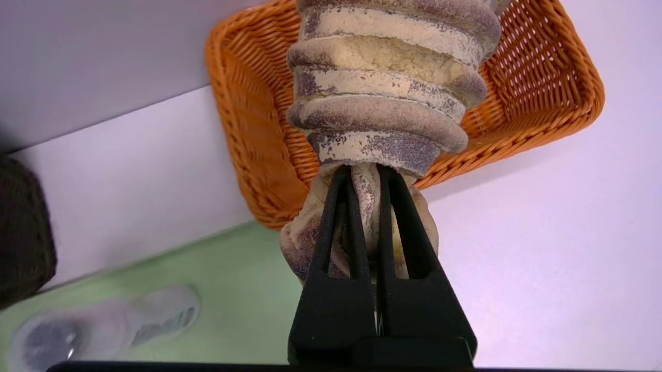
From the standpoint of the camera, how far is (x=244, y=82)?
0.317 meters

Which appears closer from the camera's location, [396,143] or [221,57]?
[396,143]

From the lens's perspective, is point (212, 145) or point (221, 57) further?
point (212, 145)

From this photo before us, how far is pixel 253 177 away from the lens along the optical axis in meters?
0.267

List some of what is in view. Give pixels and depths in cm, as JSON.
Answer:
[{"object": "ribbed food roll", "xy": [388, 67], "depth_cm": 8.6}]

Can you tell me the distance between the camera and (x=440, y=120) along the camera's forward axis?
0.087 m

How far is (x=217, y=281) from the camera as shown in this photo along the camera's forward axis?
1.091 feet

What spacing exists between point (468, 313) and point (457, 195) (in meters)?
0.114

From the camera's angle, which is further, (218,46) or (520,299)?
(520,299)

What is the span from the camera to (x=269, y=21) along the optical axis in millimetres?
304

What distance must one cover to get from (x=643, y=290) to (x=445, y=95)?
0.358m

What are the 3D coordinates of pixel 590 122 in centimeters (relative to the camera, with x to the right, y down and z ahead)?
(19.7, -5.0, 25.5)

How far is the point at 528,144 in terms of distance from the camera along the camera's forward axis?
254 millimetres

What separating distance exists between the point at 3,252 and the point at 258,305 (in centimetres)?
21.9

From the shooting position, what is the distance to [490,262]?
1.055 ft

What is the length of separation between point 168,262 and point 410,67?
332 millimetres

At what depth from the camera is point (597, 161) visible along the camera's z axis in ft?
1.097

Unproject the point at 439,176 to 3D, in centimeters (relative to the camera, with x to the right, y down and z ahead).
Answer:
(8.1, -0.9, 25.5)
